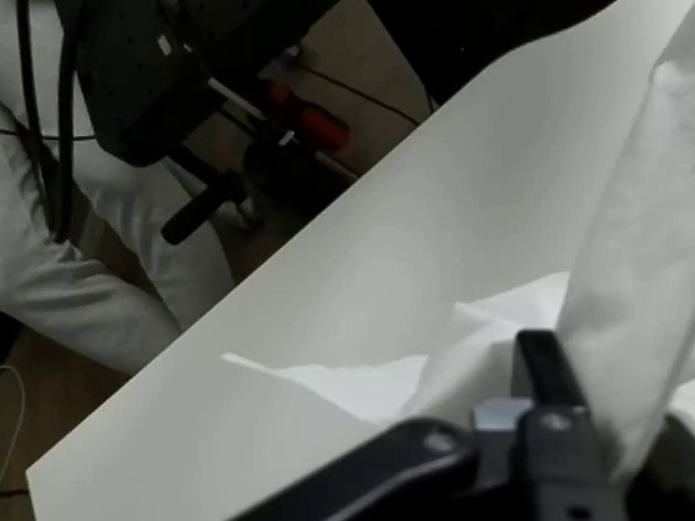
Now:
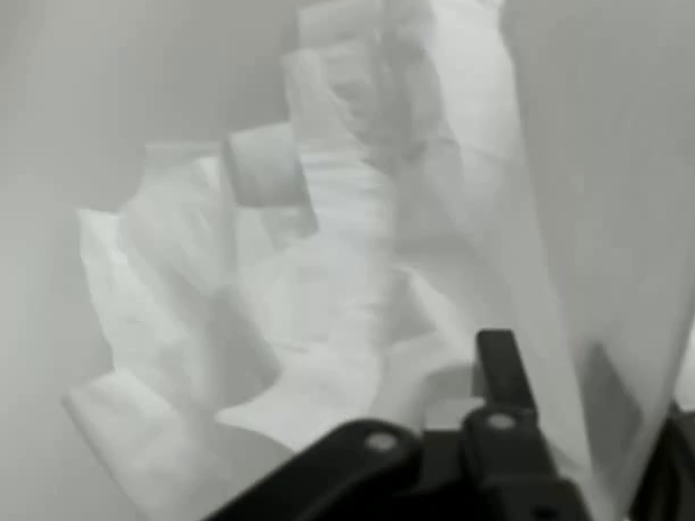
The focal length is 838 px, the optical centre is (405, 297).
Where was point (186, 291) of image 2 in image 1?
out of view
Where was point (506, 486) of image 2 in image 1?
on the gripper
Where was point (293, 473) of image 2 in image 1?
on the gripper
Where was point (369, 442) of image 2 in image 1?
on the gripper
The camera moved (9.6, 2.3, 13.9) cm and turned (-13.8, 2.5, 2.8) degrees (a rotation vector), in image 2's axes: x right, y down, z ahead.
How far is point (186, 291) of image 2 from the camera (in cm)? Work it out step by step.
Same point in image 1: out of view, so can't triangulate
Depth by eye ≈ 32.3 cm
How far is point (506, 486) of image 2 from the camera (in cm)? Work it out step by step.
Same point in image 1: it moves with the camera, so can't triangulate
Depth by eye ≈ 10.3 cm
